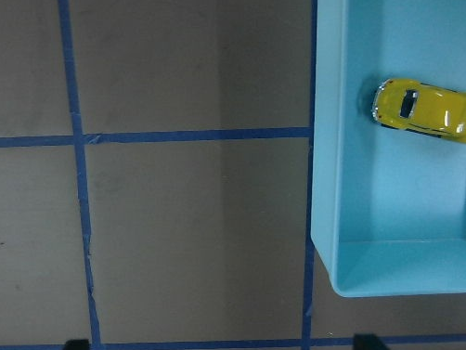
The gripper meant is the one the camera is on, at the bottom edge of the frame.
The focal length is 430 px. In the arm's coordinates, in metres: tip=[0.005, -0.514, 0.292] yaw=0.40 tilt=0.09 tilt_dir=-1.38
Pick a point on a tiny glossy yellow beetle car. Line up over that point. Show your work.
Tiny glossy yellow beetle car: pixel (408, 104)
Where the gripper would land: (204, 194)
Gap right in the image ~ 0.187 m
Gap up in the image ~ 0.090 m
Image right, in the arm's axes = (cos(yaw), sin(yaw)) = (cos(0.40), sin(0.40)) = (0.921, 0.389)
Image up, in the arm's axes = (-sin(yaw), cos(yaw)) = (-0.389, 0.921)
Move = gap right * image right + gap up * image up = 0.187 * (0.921, 0.389) + 0.090 * (-0.389, 0.921) = (0.137, 0.156) m
Target = tip + move = (0.005, -0.514) + (0.137, 0.156) = (0.142, -0.358) m
Length of the move = sqrt(0.137**2 + 0.156**2) = 0.208 m
Lined up to begin with (within 0.02 m)? 0.208 >= 0.02, so no
